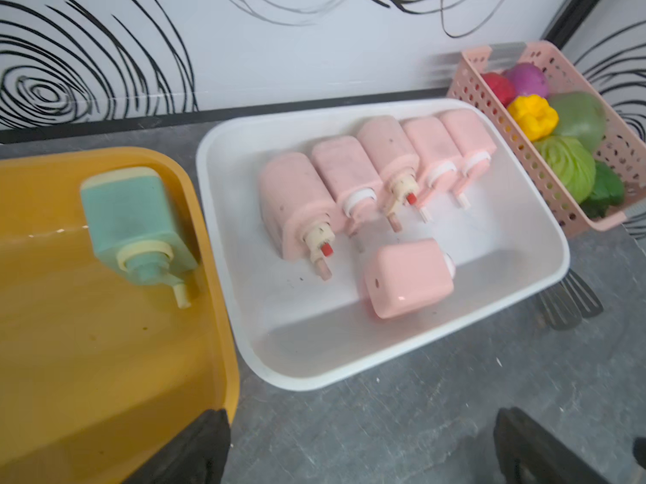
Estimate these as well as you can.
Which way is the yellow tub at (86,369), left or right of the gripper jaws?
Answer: left
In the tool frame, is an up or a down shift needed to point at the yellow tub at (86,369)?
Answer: down
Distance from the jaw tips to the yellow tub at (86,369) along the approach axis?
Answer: approximately 4.2 inches
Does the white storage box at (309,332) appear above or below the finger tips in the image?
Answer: above
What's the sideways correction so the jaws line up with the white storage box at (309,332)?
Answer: left: 1.9 inches
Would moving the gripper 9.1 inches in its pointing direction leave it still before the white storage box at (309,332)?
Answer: nope
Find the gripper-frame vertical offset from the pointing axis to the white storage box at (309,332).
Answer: down: 4.1 inches
